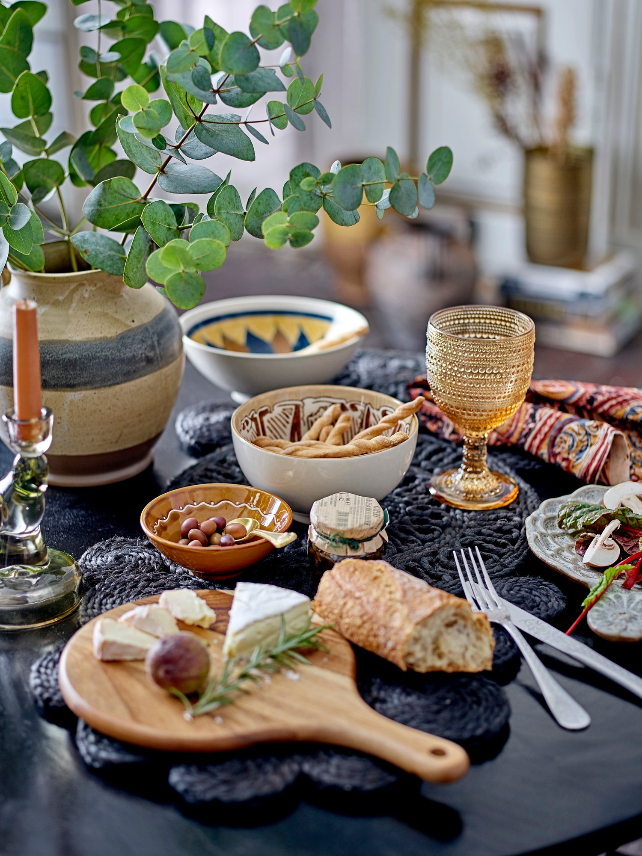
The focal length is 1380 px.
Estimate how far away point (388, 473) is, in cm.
112.0
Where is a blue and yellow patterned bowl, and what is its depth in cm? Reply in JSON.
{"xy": [270, 342], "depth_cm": 143.6}
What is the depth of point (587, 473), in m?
1.209
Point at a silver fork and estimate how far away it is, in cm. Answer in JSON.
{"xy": [502, 617], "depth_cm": 101.0}
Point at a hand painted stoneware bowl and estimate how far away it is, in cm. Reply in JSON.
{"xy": [317, 471], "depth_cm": 109.9}
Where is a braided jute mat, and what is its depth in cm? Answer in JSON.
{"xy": [292, 569], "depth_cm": 108.5}
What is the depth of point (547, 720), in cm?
93.9
